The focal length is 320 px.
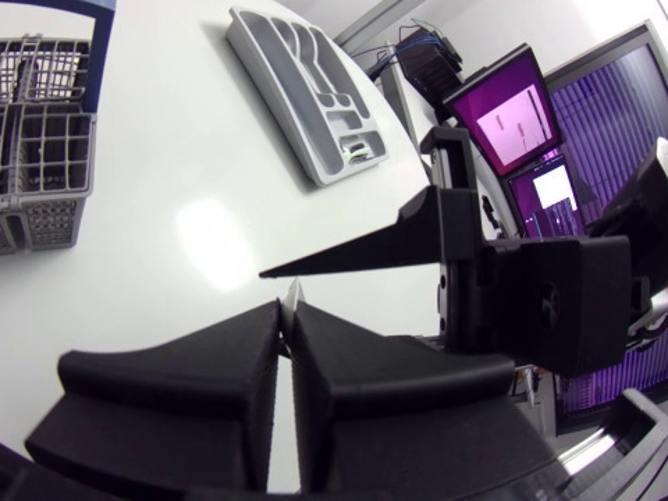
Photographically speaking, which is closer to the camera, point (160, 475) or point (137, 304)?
point (160, 475)

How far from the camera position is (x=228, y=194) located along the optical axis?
36.9 cm

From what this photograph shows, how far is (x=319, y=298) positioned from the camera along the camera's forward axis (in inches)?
17.02

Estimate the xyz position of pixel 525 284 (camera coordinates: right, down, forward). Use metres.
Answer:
(0.078, 0.015, 0.111)

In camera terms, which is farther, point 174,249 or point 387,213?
point 387,213

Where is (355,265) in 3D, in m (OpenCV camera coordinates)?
(0.009, 0.006, 0.126)

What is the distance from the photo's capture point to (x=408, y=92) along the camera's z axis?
1137 mm

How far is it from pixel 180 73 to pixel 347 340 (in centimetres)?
45.3

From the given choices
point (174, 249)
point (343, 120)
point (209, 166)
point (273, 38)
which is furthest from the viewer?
point (343, 120)

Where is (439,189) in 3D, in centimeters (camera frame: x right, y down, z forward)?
(4.3, -2.3, 12.0)

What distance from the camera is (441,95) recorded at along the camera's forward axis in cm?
126.6

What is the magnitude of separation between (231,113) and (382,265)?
0.389m

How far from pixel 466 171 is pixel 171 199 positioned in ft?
0.971

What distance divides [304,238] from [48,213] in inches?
13.16

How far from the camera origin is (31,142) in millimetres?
118

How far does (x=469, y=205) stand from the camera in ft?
0.407

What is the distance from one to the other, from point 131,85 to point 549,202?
1.867m

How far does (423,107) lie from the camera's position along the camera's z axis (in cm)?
121.8

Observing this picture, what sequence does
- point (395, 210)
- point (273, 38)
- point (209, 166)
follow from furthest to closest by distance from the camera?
point (395, 210) > point (273, 38) > point (209, 166)

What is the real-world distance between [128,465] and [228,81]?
513 mm

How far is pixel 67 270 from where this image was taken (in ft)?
0.679

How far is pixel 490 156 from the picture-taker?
4.500 feet

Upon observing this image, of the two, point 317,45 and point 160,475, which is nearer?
point 160,475
